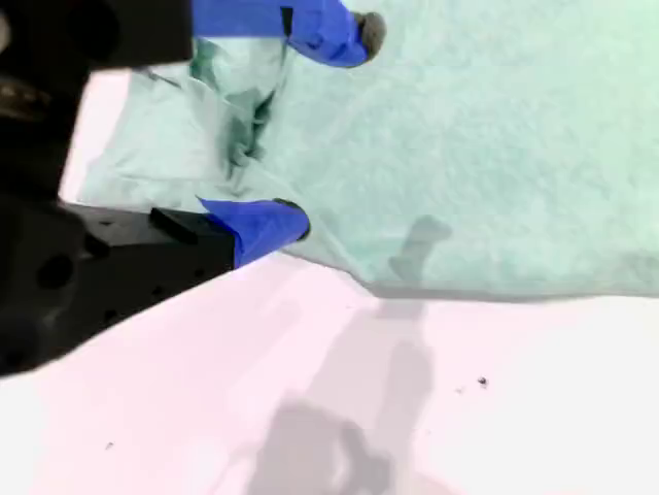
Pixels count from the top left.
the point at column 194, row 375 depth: 19 cm
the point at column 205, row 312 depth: 20 cm
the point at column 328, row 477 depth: 15 cm
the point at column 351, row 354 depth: 15 cm
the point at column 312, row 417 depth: 16 cm
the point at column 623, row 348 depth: 11 cm
